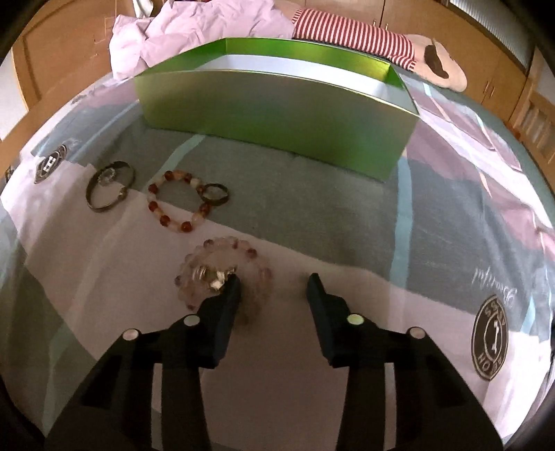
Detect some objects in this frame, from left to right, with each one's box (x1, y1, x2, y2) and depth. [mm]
1. dark metal ring: [86, 161, 135, 213], 160 mm
2. green box: [135, 38, 419, 180], 128 mm
3. pink beaded bracelet: [174, 236, 274, 330], 121 mm

